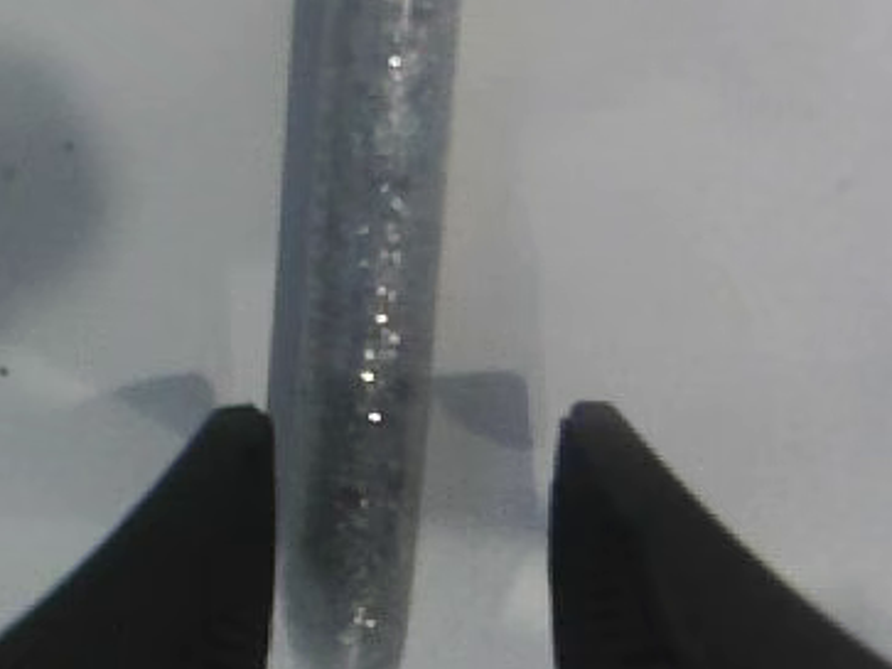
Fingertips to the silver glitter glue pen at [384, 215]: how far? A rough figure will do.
3 cm.

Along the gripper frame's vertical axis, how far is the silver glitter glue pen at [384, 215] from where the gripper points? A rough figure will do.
Up 2 cm.

